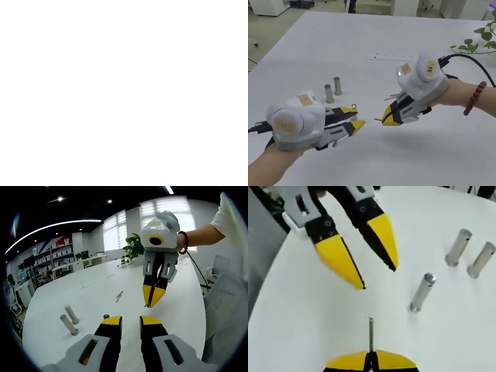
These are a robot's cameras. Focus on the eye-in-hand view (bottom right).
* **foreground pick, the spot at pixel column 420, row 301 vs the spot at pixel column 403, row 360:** The spot at pixel column 403, row 360
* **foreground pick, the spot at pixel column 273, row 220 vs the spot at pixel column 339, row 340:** The spot at pixel column 339, row 340
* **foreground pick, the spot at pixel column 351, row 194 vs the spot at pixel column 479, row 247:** The spot at pixel column 351, row 194
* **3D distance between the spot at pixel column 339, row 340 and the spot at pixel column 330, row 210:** 11 in
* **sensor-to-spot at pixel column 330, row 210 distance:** 13 in
